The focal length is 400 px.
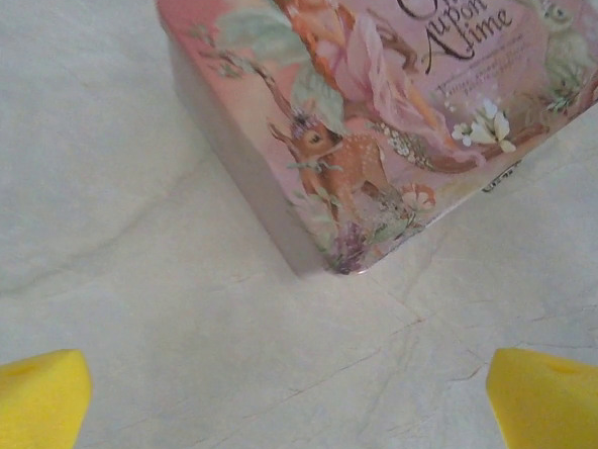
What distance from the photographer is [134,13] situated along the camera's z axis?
281 mm

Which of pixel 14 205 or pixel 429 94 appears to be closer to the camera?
pixel 429 94

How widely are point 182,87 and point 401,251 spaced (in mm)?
187

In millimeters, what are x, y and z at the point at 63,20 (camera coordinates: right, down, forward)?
(-166, -143, 269)

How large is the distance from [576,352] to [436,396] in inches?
4.72

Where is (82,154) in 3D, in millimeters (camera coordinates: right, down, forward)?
(-143, -46, 254)

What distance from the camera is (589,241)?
32.6cm

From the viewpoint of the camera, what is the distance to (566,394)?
2.80 inches

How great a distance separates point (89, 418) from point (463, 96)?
0.283 meters

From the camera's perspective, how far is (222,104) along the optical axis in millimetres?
193

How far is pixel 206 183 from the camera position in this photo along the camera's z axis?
0.268 meters

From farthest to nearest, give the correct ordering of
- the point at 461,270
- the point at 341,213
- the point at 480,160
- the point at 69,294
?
the point at 461,270 > the point at 69,294 > the point at 480,160 > the point at 341,213

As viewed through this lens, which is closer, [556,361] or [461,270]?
[556,361]

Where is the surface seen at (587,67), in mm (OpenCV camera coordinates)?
(177, -96, 246)

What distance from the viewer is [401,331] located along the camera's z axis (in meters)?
0.277

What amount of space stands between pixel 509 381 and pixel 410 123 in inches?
6.01

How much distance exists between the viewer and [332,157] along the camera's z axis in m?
0.197

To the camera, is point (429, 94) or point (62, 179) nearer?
point (429, 94)

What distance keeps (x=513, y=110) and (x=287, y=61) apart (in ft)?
0.434

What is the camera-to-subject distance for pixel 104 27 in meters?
0.274

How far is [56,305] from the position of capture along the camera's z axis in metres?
0.234

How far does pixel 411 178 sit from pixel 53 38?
10.15 inches

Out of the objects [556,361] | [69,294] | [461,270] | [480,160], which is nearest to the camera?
[556,361]
